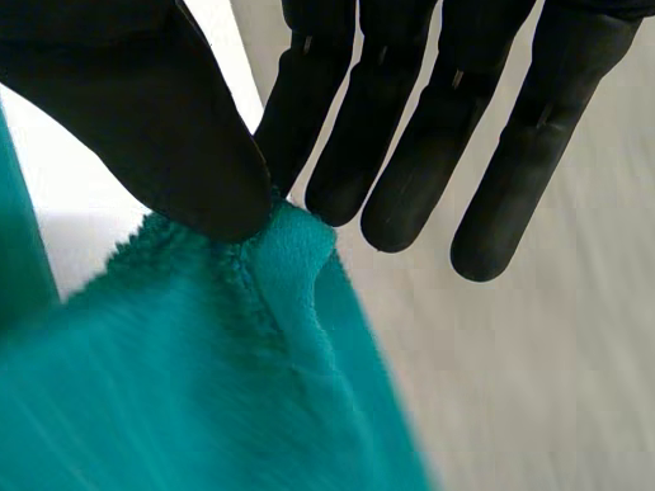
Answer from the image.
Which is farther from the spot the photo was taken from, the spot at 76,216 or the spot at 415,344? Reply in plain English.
That would be the spot at 415,344.
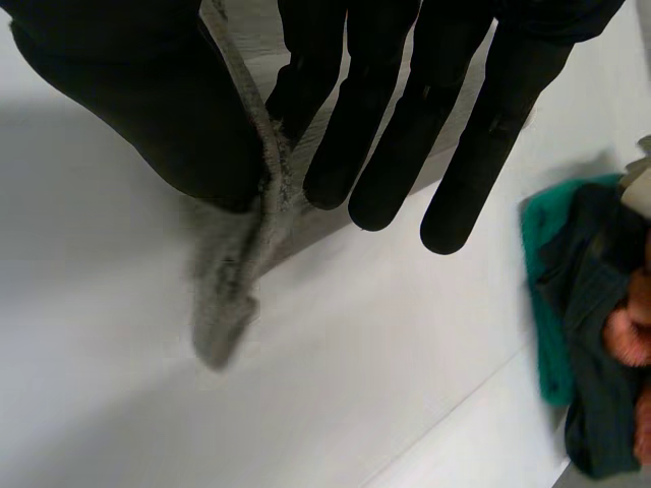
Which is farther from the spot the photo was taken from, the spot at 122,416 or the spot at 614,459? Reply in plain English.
That would be the spot at 614,459.
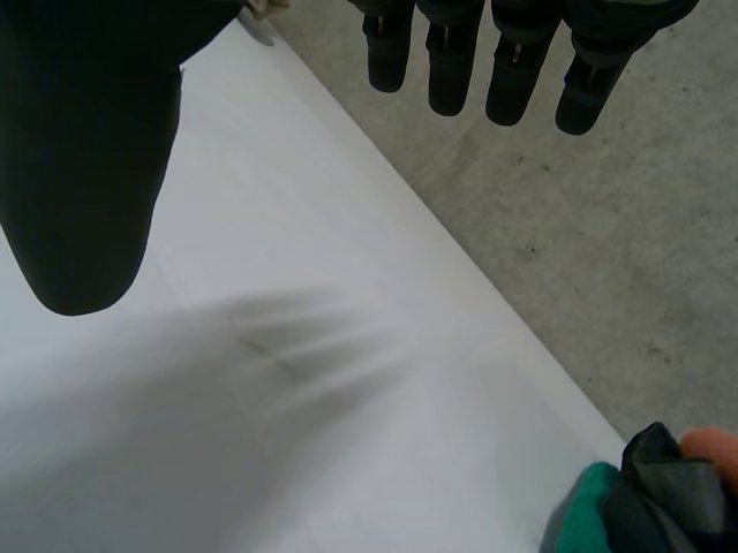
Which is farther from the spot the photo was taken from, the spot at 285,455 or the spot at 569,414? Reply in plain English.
That would be the spot at 569,414.
